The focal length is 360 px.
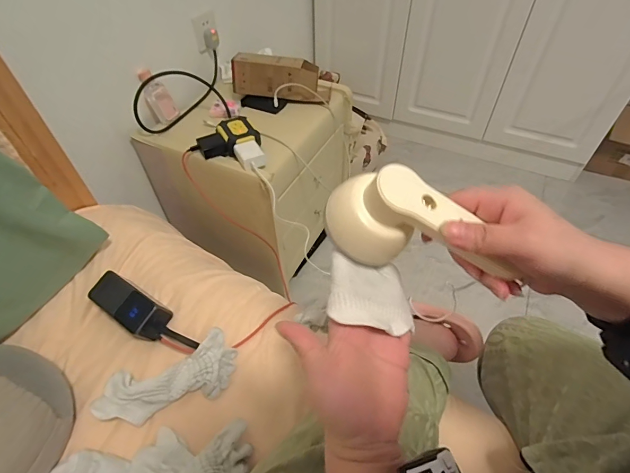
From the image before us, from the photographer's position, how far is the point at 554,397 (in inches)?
18.39

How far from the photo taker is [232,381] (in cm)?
51.4

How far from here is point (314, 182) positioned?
1.06 m

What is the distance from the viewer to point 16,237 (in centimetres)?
51.9

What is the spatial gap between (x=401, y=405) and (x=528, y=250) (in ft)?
0.50

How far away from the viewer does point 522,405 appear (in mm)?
500

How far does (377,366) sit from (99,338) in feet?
1.57

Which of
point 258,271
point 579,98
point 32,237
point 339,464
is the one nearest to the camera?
point 339,464

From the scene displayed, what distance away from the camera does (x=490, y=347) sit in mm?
659

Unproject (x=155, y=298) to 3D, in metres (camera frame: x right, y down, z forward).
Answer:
(-0.267, 0.103, 0.605)

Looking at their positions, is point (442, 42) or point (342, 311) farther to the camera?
point (442, 42)

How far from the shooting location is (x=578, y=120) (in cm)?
141.1

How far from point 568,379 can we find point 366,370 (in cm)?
36.0

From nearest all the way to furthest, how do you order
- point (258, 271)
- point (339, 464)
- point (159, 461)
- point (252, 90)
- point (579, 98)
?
point (339, 464) < point (159, 461) < point (252, 90) < point (258, 271) < point (579, 98)

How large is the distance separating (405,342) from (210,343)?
1.030 ft

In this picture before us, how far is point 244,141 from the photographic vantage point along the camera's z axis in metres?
0.82

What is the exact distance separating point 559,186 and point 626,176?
29.4cm

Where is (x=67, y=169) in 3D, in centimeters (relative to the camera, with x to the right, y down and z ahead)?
(-46.6, -12.5, 68.0)

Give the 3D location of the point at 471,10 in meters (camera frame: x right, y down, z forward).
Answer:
(0.583, -0.842, 1.350)

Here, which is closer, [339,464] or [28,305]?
[339,464]

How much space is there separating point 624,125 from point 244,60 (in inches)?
56.90

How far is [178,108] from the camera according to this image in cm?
98.7

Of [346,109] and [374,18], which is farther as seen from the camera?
[374,18]
